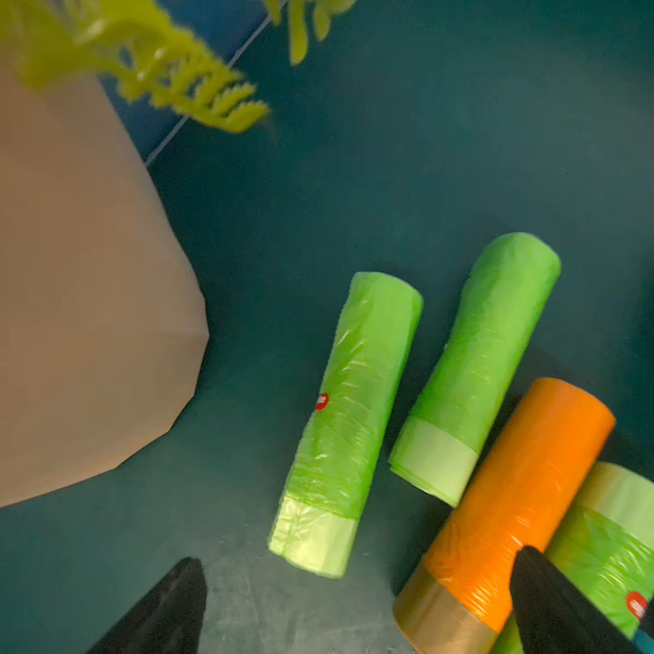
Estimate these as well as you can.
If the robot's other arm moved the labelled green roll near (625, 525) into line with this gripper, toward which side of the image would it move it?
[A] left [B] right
[A] left
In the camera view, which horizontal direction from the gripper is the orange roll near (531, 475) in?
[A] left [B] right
[B] right
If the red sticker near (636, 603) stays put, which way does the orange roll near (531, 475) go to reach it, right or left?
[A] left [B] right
[B] right
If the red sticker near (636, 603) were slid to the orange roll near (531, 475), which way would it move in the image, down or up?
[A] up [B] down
[A] up
